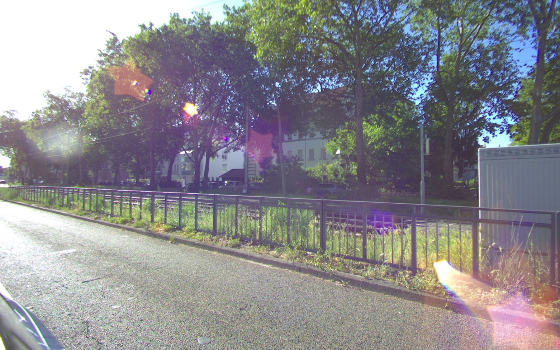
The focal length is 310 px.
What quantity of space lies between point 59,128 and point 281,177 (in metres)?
51.3

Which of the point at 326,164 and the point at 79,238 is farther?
the point at 326,164

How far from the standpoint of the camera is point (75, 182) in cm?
6942

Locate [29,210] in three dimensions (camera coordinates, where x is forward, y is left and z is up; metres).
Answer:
(15.09, 12.09, -1.68)

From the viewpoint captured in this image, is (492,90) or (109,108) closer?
(492,90)

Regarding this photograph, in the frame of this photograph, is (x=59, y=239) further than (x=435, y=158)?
No

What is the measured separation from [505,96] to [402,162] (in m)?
17.2

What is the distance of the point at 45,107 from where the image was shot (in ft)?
183

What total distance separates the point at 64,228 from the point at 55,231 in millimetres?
691

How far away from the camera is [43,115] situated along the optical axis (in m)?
59.6

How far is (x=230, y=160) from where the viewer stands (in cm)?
7474

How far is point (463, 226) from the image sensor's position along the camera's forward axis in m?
9.45

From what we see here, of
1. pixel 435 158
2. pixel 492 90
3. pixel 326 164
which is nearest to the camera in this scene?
pixel 492 90

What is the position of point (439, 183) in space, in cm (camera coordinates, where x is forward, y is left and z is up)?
(2258, -1166, -60)

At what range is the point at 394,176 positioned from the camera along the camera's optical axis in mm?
39069

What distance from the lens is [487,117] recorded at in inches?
936

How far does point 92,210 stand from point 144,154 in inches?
1671

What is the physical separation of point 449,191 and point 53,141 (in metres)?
62.6

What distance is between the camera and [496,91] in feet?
69.2

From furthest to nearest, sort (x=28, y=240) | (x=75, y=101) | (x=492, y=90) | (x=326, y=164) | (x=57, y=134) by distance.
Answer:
(x=75, y=101)
(x=57, y=134)
(x=326, y=164)
(x=492, y=90)
(x=28, y=240)

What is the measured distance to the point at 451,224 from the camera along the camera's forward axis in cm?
983

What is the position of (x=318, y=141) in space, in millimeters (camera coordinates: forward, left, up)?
(48900, -6108, 5188)

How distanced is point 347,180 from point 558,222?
3913 centimetres
